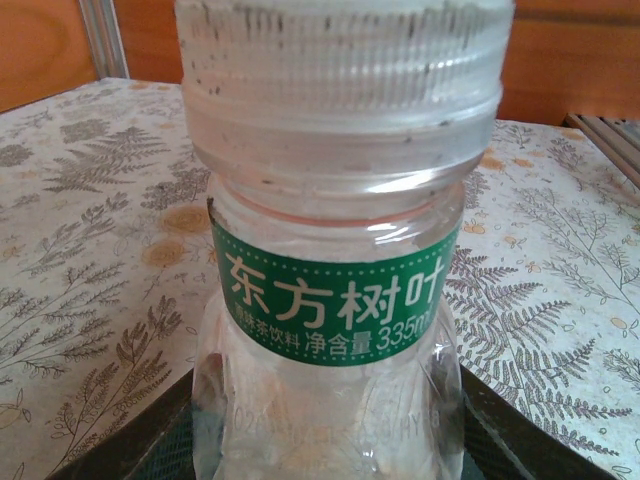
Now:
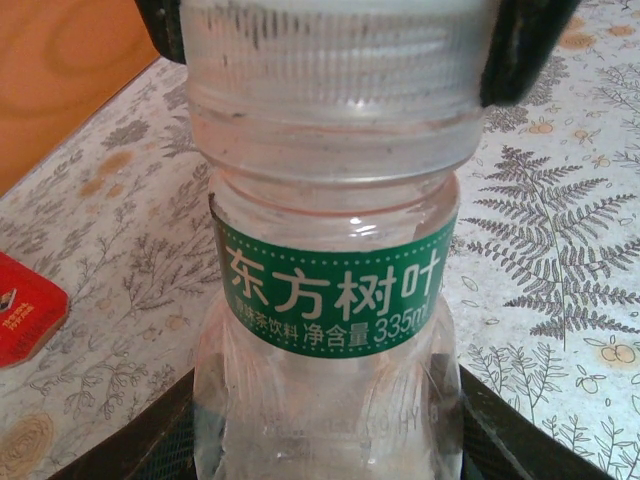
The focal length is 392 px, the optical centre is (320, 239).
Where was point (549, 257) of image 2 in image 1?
[506, 359]
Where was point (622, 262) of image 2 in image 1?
[576, 370]
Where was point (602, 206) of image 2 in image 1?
[544, 310]
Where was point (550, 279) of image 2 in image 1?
[511, 384]
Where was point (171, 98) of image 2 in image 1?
[71, 131]
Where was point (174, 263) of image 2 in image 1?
[26, 324]
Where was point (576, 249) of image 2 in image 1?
[530, 352]
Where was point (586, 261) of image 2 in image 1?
[542, 366]
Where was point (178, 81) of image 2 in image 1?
[84, 117]
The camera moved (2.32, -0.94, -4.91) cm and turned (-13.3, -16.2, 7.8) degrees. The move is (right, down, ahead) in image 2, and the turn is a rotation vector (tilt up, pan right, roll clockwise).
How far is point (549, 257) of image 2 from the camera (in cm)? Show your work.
Same point in image 1: (506, 359)
Lens distortion: small
With the camera's turn undone = (506, 359) rotated by (13.3, 16.2, -7.8) degrees = (668, 240)
Shift in x = 668 - 549 = 119 px
Pixels from centre = 668 - 320 = 348 px
Depth = (focal length * move right - pixels from centre * move ahead) / shift = (392 * 2.32 - 348 * (-4.91)) / 119 = (909.44 - (-1708.68)) / 119 = 2618.12 / 119 = 22.0 cm
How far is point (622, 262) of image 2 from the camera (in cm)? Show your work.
Same point in image 1: (576, 370)
Lens distortion: small
With the camera's turn undone = (576, 370) rotated by (13.3, 16.2, -7.8) degrees = (772, 245)
Shift in x = 772 - 622 = 150 px
Pixels from centre = 772 - 320 = 452 px
Depth = (focal length * move right - pixels from centre * move ahead) / shift = (392 * 2.32 - 452 * (-4.91)) / 150 = (909.44 - (-2219.32)) / 150 = 3128.76 / 150 = 20.9 cm
